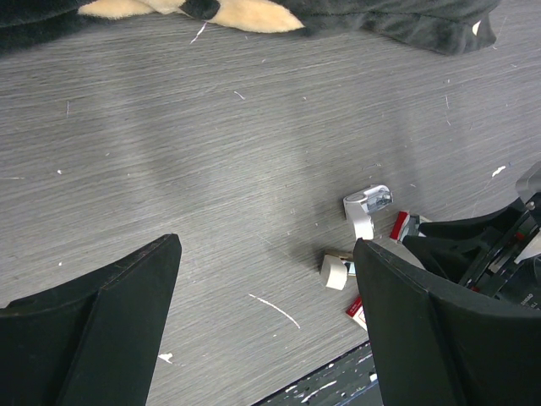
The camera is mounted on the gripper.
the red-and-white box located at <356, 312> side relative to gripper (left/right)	Right.
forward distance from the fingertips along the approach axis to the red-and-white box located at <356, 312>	7 cm.
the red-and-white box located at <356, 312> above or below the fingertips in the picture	Below.
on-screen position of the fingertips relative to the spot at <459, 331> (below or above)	Above.
